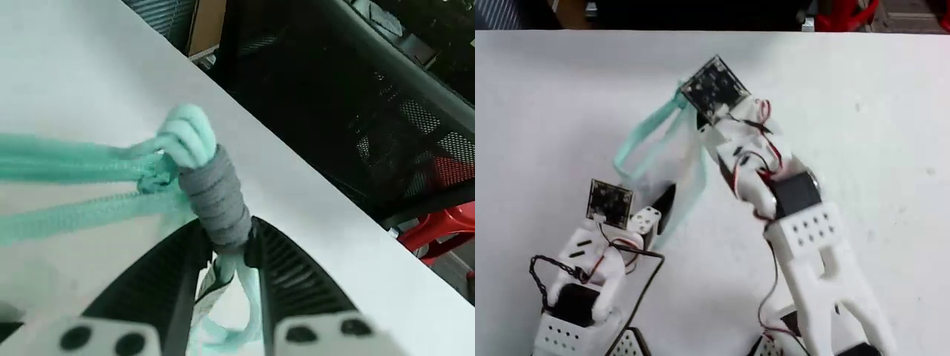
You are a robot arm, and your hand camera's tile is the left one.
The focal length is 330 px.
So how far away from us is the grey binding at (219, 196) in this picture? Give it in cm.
It's roughly 11 cm from the lens.

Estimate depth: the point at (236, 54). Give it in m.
Close to 0.56 m.

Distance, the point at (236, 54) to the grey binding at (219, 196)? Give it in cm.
About 49 cm, straight-line.

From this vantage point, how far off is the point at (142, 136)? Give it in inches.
The depth is 14 in.

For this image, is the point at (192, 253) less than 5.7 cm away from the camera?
no

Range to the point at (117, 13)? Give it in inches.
Roughly 18 in from the viewpoint.

